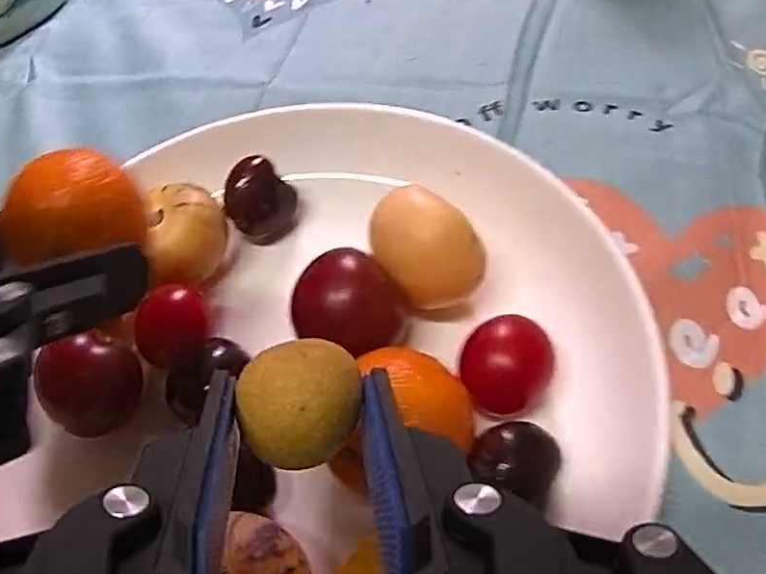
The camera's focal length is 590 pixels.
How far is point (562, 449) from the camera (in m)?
0.17
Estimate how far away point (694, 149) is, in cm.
23.4
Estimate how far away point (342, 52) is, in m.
0.34
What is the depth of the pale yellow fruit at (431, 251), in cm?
20.0
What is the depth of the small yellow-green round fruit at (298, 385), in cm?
11.9
